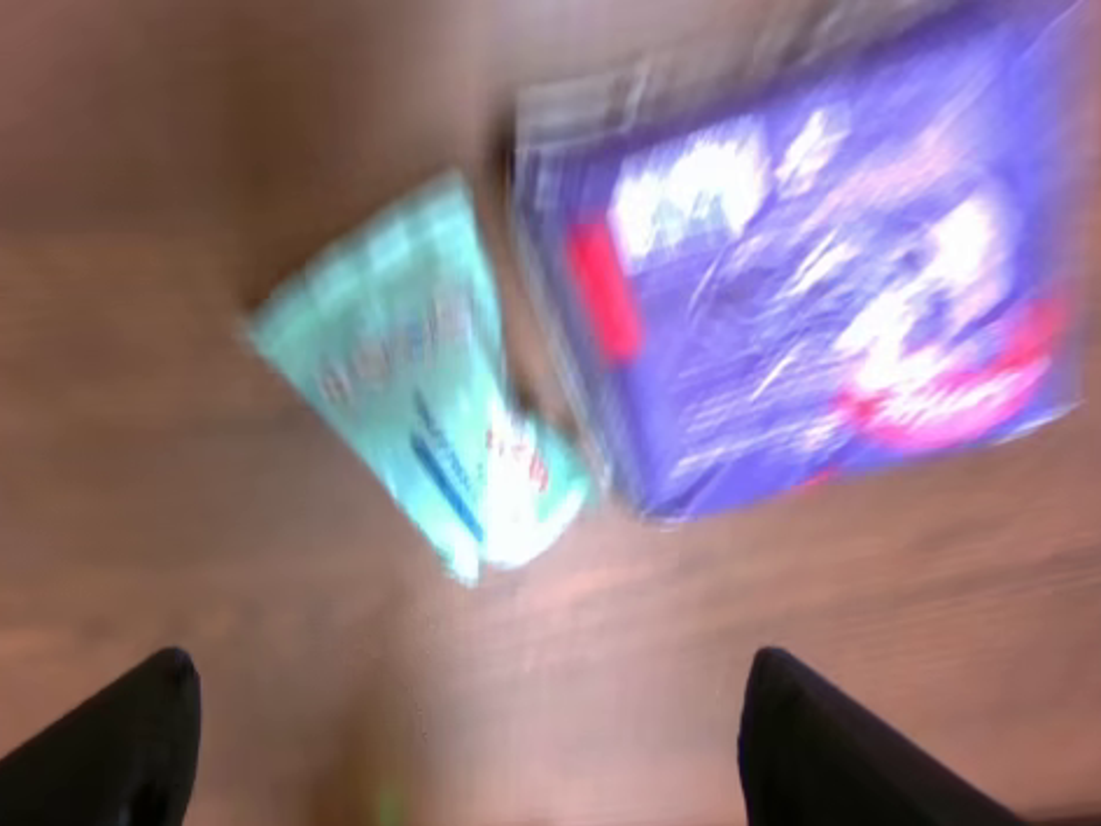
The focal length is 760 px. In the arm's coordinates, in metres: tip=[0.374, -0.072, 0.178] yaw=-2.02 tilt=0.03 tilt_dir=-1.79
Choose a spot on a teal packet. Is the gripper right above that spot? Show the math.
Teal packet: pixel (379, 330)
Where the gripper would land: (441, 297)
Error right in the image ≈ -0.021 m
Error up in the image ≈ -0.012 m
Image right, in the arm's axes = (cos(yaw), sin(yaw)) = (cos(-2.02), sin(-2.02)) = (-0.434, -0.901)
Image up, in the arm's axes = (-sin(yaw), cos(yaw)) = (0.901, -0.434)
Move = error right × image right + error up × image up = -0.021 × (-0.434, -0.901) + (-0.012) × (0.901, -0.434) = (-0.002, 0.024) m
Target = tip + move = (0.374, -0.072) + (-0.002, 0.024) = (0.372, -0.048) m
Distance to move = √((-0.002)² + 0.024²) = 0.024 m
Lined up (within 0.02 m)? 0.024 ≥ 0.02, so no
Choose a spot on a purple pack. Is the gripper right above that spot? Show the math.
Purple pack: pixel (798, 243)
Where the gripper would land: (441, 297)
Error right in the image ≈ 0.097 m
Error up in the image ≈ 0.028 m
Image right, in the arm's axes = (cos(yaw), sin(yaw)) = (cos(-2.02), sin(-2.02)) = (-0.434, -0.901)
Image up, in the arm's axes = (-sin(yaw), cos(yaw)) = (0.901, -0.434)
Move = error right × image right + error up × image up = 0.097 × (-0.434, -0.901) + 0.028 × (0.901, -0.434) = (-0.017, -0.100) m
Target = tip + move = (0.374, -0.072) + (-0.017, -0.100) = (0.357, -0.172) m
Distance to move = √((-0.017)² + (-0.100)²) = 0.101 m
Lined up (within 0.02 m)? 0.101 ≥ 0.02, so no
